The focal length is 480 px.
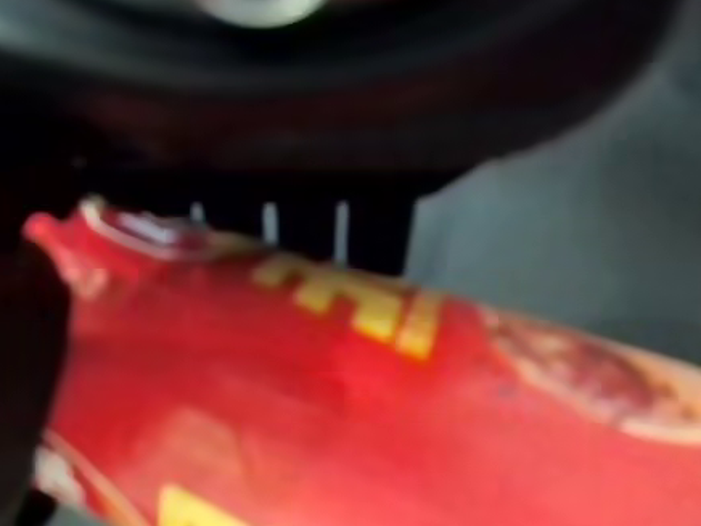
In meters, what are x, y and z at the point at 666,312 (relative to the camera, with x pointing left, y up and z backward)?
(-0.174, -0.029, -0.292)

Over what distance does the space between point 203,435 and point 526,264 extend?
0.27 metres

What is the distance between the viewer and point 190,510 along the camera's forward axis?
0.225ft

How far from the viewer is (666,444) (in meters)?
0.07

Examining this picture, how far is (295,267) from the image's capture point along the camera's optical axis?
0.272 ft

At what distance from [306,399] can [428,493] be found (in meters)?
0.02

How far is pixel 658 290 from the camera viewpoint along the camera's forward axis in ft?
0.96

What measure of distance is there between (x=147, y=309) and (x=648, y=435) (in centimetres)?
7.7

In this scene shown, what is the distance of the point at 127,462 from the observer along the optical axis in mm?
69

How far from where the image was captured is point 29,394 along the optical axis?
6.5 cm

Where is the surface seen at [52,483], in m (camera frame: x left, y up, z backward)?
(0.048, -0.035, -0.070)

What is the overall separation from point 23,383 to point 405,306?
0.06 m

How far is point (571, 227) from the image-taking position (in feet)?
0.99

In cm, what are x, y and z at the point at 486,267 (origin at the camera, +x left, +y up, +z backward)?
(-8.0, -0.4, -30.6)

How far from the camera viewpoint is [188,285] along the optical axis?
0.08 meters

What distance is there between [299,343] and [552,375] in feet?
0.13

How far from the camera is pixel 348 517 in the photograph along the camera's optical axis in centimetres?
6.5

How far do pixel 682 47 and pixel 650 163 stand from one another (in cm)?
6.5
